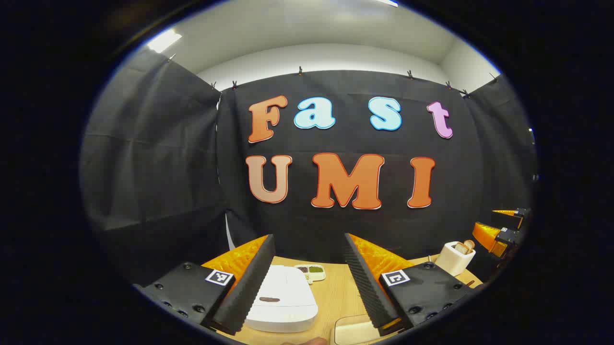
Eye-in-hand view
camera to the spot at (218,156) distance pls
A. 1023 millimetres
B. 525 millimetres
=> A
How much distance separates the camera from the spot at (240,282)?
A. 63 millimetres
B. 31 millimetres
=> A
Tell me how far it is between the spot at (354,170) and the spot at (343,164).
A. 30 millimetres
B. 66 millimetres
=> B
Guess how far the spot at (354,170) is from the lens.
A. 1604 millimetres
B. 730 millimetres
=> B
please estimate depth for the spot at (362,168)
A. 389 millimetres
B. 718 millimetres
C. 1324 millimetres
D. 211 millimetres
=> B
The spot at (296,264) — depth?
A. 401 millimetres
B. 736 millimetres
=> B
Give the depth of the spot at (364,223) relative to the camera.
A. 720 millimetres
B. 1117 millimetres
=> A
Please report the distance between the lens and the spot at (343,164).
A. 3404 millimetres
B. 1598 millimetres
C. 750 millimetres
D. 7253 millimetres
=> C
